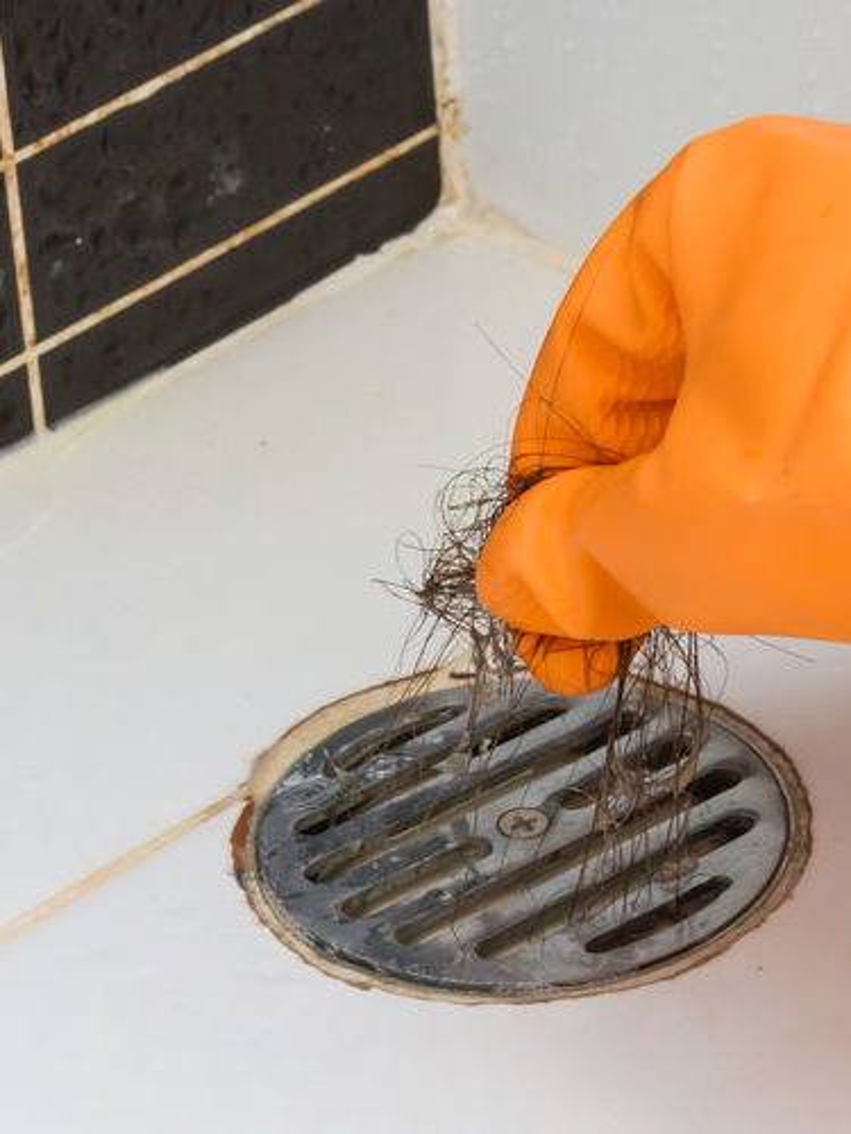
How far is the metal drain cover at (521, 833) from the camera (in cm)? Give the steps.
Edge pixels: (240, 811), (799, 876)
Physical size ≈ 10.1 cm
Apparent size = √((799 - 240)² + (876 - 811)²) = 563 px
Focal length ≈ 3760 px
Depth = focal length · physical size / apparent size = 3760 · 10.1 / 563 = 67.5 cm
